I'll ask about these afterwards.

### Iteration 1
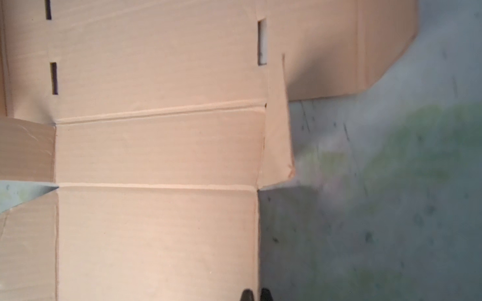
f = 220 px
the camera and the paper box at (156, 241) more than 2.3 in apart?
Yes.
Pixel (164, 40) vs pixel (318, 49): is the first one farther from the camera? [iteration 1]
Yes.

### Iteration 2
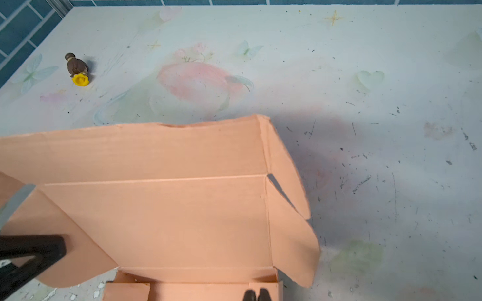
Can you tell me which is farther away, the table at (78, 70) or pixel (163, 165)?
table at (78, 70)
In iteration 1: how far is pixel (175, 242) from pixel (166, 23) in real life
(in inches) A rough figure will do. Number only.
4
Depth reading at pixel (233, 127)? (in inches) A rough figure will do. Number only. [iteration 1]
5
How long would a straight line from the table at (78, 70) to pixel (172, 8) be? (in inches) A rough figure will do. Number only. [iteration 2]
9
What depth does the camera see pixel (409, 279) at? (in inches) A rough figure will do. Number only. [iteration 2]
7
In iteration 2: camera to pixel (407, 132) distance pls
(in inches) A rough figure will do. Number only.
10
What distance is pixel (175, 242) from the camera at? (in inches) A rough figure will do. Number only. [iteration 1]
5
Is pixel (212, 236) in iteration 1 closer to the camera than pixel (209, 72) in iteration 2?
Yes.
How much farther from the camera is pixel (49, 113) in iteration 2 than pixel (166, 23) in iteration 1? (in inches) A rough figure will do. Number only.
12
